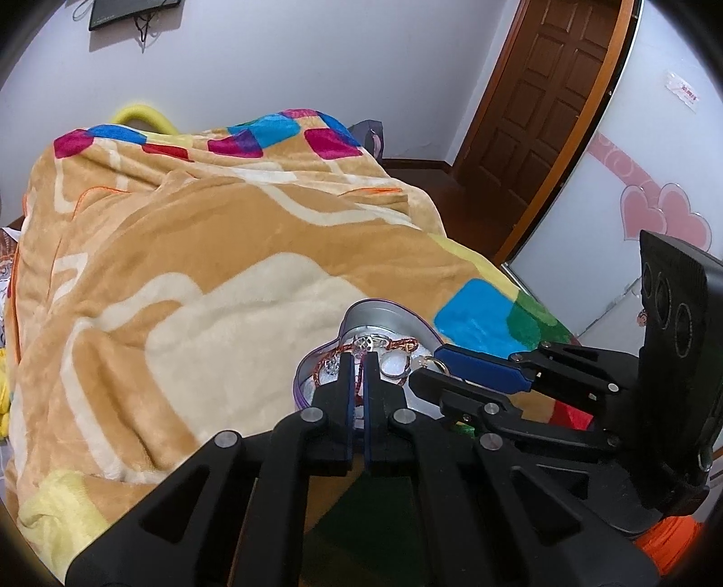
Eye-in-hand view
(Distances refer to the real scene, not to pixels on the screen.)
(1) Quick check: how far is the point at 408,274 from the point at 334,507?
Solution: Roughly 19.7 cm
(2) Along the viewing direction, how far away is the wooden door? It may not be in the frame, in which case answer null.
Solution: Roughly 117.0 cm
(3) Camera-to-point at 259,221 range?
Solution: Roughly 22.9 cm
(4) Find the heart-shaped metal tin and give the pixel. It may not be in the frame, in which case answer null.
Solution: 389,316
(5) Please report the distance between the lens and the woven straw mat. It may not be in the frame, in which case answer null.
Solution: null
